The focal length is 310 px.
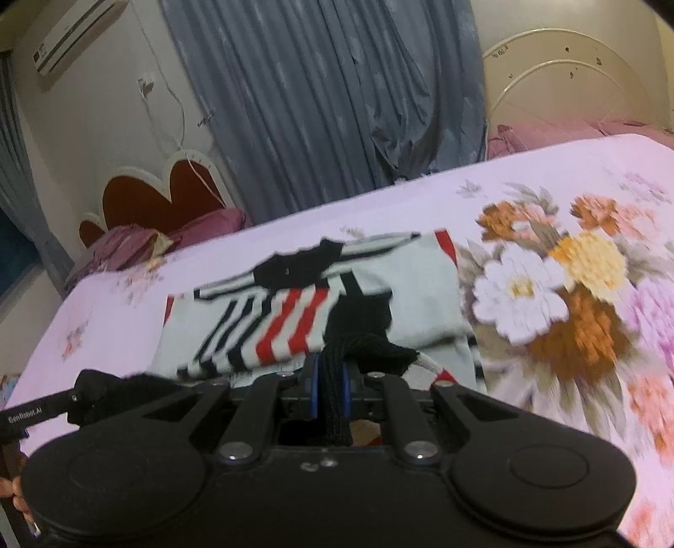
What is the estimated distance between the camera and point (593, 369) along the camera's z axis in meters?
0.21

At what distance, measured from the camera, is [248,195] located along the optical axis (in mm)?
1698

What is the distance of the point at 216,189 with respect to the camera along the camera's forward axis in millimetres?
1713

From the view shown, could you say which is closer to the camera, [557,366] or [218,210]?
[557,366]

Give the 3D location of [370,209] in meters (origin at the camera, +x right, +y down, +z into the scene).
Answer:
(0.072, -0.146, 0.578)

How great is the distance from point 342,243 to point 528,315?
12.06 inches

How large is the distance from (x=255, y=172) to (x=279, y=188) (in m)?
0.17

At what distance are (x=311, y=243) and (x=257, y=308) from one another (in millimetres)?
169

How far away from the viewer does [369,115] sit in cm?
137.6

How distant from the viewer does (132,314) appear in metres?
0.58

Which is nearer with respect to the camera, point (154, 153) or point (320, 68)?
point (320, 68)

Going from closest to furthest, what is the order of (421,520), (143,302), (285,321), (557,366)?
1. (421,520)
2. (557,366)
3. (285,321)
4. (143,302)

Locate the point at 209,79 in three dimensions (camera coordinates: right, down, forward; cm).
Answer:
(-64.8, -109.0, 129.8)

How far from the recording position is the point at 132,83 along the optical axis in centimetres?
131.2

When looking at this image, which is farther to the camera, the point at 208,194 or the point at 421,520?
the point at 208,194

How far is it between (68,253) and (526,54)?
3348 millimetres

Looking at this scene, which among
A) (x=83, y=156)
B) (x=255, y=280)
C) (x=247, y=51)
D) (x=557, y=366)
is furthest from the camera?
(x=83, y=156)

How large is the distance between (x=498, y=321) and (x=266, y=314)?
288mm

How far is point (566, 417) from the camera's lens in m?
0.19

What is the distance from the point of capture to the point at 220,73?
4.199 feet

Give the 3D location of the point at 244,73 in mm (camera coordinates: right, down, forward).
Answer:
(-451, -1091, 1291)

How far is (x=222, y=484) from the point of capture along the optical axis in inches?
1.80

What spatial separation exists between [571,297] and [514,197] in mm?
243
